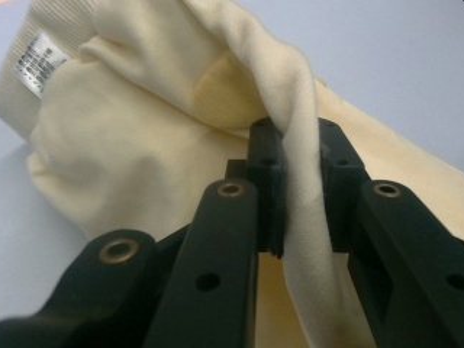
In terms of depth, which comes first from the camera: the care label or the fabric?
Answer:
The fabric is nearer the lens.
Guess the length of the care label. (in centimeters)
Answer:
Best guess, 2.3 centimeters.
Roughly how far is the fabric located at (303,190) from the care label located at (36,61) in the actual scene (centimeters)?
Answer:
Approximately 12.7 centimeters.
